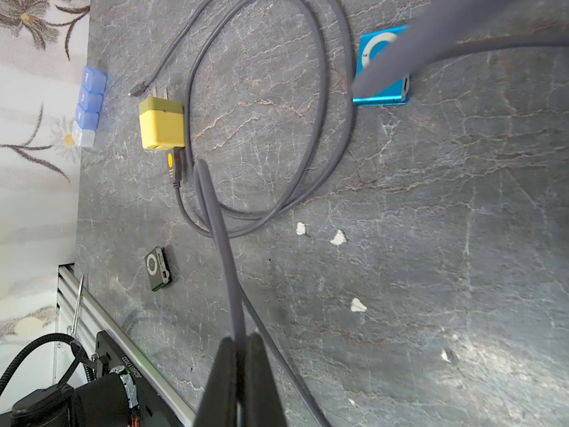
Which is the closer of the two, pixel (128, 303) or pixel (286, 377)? pixel (286, 377)
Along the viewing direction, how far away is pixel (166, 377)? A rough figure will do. 354 mm
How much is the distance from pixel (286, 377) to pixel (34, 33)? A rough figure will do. 622 mm
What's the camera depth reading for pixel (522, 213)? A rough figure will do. 162 mm
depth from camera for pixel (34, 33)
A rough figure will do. 440 mm
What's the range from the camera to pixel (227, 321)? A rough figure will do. 285 mm
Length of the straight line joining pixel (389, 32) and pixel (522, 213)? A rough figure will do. 112 mm
